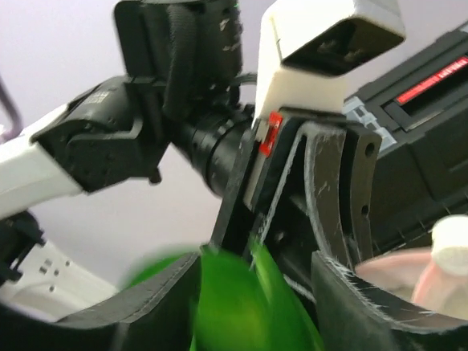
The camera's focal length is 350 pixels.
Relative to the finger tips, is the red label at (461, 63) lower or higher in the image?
Higher.
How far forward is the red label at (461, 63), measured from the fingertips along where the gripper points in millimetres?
294 mm.
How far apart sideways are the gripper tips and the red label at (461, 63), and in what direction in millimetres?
Right 241 mm.
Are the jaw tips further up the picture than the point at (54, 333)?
Yes.
